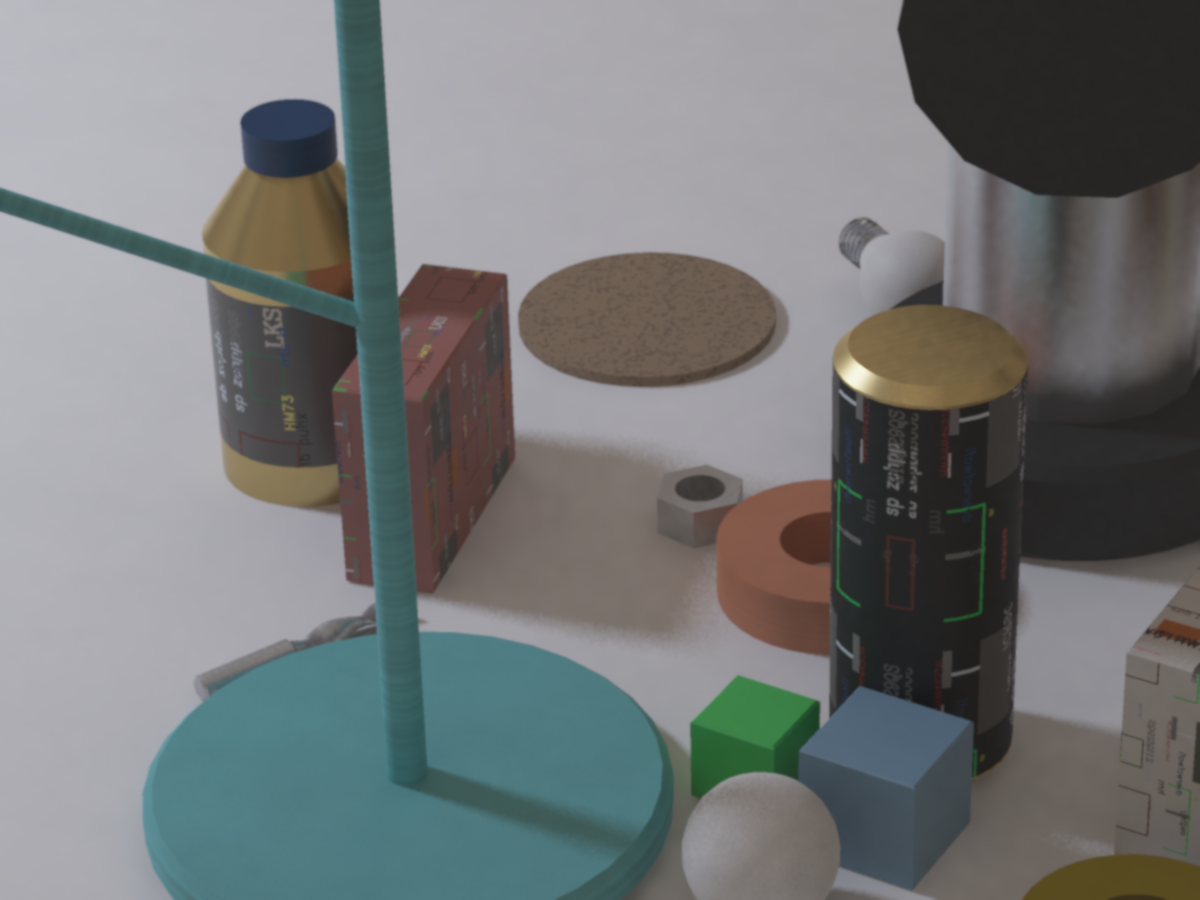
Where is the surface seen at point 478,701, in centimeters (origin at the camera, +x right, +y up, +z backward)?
(-3.5, -7.3, -104.4)

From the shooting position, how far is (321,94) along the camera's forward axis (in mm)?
1433

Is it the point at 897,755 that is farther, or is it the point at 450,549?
the point at 450,549

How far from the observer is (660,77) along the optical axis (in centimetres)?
143.8

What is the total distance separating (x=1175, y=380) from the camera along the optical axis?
1.137 metres

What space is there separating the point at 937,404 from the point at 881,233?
316 millimetres

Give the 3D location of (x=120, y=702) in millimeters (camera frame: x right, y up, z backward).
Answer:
(-144, -76, -1073)

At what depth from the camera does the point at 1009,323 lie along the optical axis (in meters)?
1.120

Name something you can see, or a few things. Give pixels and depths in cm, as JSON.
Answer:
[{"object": "bulb", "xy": [891, 261], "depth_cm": 123.3}, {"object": "can", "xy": [929, 516], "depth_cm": 97.2}]

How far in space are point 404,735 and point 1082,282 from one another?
0.263m

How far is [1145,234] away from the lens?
1.099m

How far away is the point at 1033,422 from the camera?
1.131m

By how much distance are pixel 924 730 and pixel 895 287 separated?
27.7 cm

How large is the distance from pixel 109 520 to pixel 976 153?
0.308m

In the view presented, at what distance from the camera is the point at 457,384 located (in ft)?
3.655

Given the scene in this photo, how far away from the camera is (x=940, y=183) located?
135.2cm

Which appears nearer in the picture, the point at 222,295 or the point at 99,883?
the point at 99,883

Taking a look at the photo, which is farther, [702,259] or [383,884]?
[702,259]
